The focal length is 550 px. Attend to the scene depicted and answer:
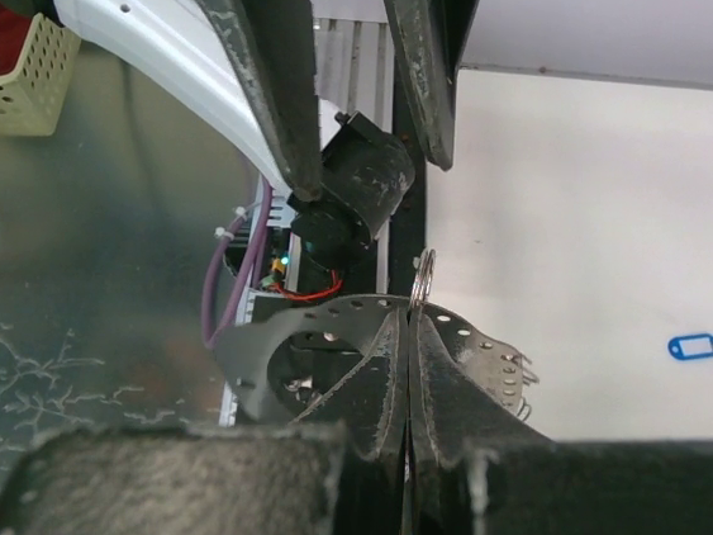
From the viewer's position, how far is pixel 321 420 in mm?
80

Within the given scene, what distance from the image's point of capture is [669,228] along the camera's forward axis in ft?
1.727

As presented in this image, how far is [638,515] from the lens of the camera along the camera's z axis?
1.13 inches

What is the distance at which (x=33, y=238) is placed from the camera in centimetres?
51.6

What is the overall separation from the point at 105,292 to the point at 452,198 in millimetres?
328

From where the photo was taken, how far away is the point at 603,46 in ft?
2.106

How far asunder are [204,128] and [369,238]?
271 mm

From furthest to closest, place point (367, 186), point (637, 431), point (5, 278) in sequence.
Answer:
1. point (5, 278)
2. point (637, 431)
3. point (367, 186)

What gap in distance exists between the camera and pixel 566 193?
546 mm

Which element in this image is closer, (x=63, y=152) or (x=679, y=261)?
(x=679, y=261)

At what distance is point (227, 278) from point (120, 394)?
12.5 cm

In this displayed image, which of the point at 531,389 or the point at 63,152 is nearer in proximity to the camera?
the point at 531,389

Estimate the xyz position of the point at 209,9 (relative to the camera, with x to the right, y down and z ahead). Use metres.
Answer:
(-0.031, -0.056, 0.121)

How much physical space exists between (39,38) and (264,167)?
299 mm

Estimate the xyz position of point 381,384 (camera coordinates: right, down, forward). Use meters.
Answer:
(0.005, 0.020, 0.094)

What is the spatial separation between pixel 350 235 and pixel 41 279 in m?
0.289

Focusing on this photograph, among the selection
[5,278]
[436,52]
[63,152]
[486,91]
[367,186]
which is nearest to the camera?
[436,52]

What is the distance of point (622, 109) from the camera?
0.598 metres

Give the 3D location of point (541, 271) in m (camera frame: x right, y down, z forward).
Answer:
(0.177, 0.004, 0.506)

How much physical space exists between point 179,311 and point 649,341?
16.46 inches

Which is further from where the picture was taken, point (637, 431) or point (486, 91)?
point (486, 91)

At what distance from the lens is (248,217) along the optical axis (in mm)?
527

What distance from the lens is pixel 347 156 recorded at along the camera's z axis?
38.6cm
